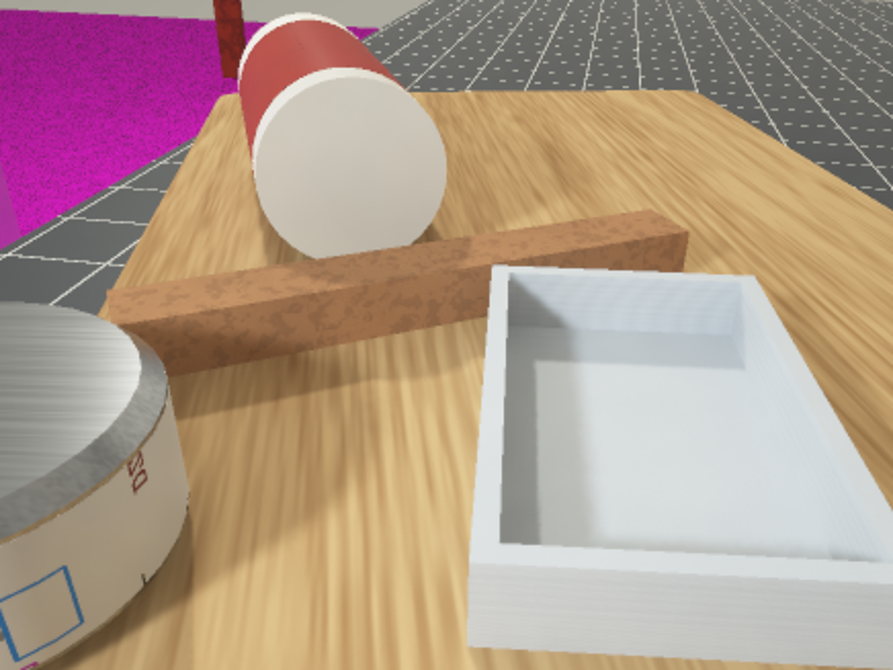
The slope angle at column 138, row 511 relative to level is 90°.
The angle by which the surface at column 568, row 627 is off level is 90°.
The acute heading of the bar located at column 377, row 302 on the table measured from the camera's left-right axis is 23°.
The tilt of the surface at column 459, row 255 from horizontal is 0°.
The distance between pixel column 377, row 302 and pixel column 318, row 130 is 64 mm.
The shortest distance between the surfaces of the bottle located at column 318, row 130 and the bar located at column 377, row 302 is 25 mm.
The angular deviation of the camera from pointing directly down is 61°.
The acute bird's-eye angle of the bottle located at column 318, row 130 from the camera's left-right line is 76°.
